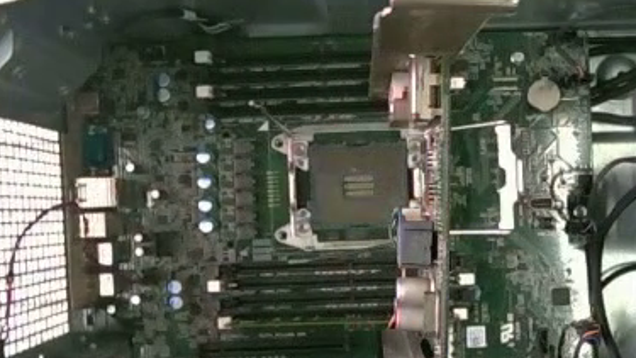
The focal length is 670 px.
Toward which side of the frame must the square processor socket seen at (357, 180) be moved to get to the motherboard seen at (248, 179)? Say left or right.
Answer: left
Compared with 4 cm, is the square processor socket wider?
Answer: yes
